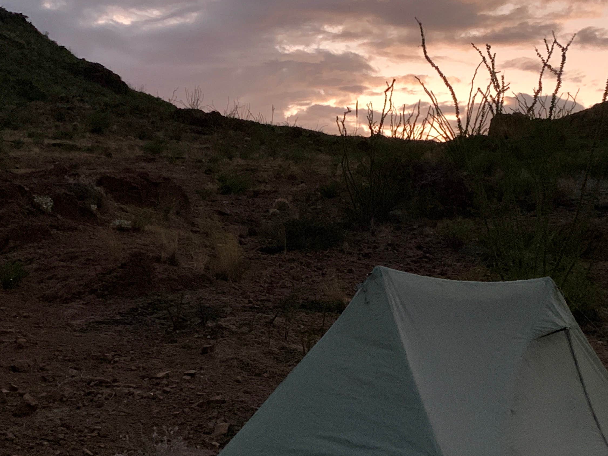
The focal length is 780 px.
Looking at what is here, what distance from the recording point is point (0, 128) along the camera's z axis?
22897mm

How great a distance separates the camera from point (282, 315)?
9.12 m

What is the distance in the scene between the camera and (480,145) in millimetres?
12973

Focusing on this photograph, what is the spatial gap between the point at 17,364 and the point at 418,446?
4.60 meters

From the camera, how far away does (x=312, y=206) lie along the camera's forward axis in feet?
51.6

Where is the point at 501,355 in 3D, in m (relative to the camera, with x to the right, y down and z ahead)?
(1.16, 0.75, 4.51)

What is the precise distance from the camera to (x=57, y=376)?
710 cm

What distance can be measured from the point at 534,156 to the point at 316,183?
32.2ft

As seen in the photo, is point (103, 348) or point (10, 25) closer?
point (103, 348)

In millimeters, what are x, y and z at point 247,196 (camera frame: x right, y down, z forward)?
(-1216, -672, 17004)

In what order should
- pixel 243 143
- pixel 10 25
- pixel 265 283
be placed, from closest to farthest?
pixel 265 283, pixel 243 143, pixel 10 25

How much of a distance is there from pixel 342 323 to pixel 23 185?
349 inches

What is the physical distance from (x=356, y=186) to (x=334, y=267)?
4180 millimetres

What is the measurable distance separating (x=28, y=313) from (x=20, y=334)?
2.60 ft

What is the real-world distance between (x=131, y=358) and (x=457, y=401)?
424 centimetres

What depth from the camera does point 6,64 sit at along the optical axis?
122ft

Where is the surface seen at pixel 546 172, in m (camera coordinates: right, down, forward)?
(3.38, -0.77, 10.82)

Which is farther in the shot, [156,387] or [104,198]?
[104,198]

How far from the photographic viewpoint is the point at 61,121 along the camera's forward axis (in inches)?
1031

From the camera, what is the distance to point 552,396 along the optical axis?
462 centimetres

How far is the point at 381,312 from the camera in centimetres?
450

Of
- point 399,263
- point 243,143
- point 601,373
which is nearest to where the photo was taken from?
point 601,373
